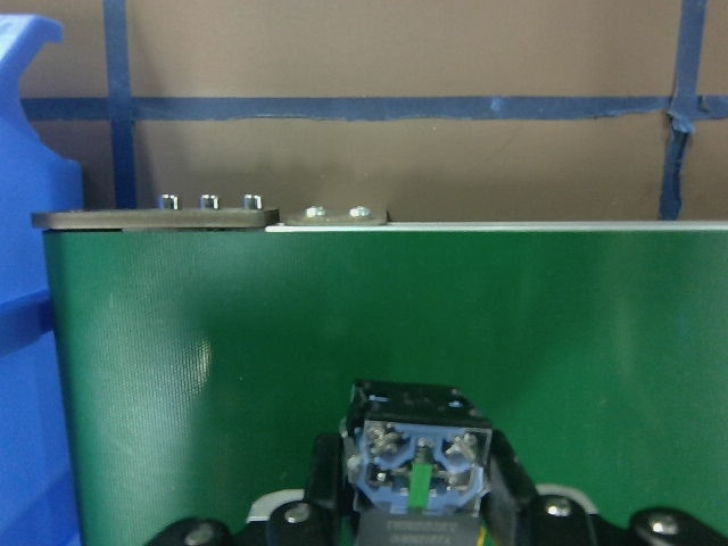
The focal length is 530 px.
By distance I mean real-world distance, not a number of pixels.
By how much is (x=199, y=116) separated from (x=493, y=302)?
0.510 feet

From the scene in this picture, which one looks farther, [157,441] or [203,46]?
[203,46]

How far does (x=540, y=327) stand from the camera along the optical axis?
0.175 m

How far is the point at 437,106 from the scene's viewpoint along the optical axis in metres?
0.233

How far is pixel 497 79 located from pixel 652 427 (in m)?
0.152

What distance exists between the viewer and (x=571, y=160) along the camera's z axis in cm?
23.4

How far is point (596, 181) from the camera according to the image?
235mm

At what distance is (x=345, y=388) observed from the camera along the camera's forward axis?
0.590 ft

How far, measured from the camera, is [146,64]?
23.5cm

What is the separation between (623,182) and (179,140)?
0.201 meters

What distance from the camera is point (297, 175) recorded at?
0.241 meters

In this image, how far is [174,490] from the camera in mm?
186

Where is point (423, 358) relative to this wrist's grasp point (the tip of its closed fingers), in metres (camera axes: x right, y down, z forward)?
(0.007, -0.029, 0.017)

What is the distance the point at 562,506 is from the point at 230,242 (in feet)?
0.397

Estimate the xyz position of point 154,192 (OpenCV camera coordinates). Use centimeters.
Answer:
(-9.9, -3.8, 24.5)

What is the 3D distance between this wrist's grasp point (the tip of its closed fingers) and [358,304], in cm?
5.2

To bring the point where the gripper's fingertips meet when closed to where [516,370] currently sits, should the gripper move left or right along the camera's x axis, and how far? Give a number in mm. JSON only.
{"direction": "right", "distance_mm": 38}

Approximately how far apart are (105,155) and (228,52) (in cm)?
7.4

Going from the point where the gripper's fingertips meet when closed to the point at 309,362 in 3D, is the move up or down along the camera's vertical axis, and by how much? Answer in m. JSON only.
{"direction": "up", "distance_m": 0.028}

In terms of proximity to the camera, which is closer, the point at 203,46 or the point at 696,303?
the point at 696,303

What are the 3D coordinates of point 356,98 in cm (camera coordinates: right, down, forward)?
(-0.5, -7.8, 23.4)

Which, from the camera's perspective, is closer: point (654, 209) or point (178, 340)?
point (178, 340)

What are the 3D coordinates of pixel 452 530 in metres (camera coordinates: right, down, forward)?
(0.022, 0.066, 0.136)

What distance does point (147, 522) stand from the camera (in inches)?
7.41

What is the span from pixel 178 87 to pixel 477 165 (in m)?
0.138
